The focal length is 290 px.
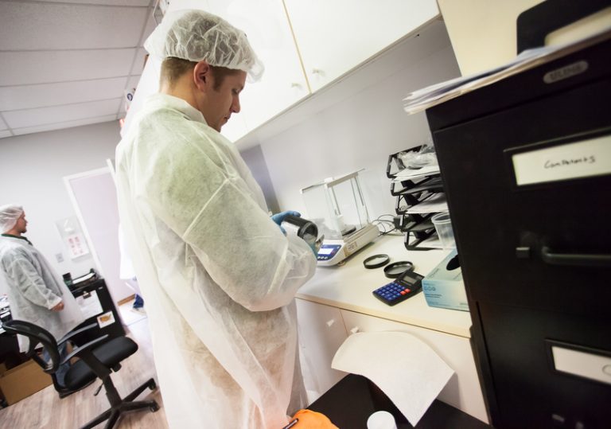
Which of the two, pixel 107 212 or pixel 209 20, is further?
pixel 107 212

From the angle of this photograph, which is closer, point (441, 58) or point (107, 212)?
point (441, 58)

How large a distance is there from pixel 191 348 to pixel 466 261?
2.17 ft

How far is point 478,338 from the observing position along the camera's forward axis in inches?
18.5

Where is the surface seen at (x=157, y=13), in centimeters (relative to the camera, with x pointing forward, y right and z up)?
(205, -106, 143)

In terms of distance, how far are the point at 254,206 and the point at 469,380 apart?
59 cm

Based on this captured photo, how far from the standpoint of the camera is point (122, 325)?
3229 mm

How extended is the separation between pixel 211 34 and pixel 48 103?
3.34 m

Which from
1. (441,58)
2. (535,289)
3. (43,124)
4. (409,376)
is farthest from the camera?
(43,124)

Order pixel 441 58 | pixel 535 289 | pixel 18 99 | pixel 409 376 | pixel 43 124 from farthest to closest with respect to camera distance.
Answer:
pixel 43 124 → pixel 18 99 → pixel 441 58 → pixel 409 376 → pixel 535 289

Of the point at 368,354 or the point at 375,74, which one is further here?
the point at 375,74

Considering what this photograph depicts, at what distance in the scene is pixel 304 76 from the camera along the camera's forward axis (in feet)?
3.22

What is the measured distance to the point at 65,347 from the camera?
2.19 m

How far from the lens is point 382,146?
4.32 feet

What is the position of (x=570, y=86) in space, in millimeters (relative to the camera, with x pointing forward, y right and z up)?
(310, 284, 138)

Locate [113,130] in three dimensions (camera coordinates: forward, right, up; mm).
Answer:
(4176, -2782, 1209)

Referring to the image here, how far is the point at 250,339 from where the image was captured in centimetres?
74

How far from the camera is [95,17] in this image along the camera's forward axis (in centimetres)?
194

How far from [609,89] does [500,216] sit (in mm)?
166

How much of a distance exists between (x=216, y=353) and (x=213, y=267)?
230 mm

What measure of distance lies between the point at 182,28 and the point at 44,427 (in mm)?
2880

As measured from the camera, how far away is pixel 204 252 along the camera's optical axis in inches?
24.3

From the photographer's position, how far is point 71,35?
2.04 m
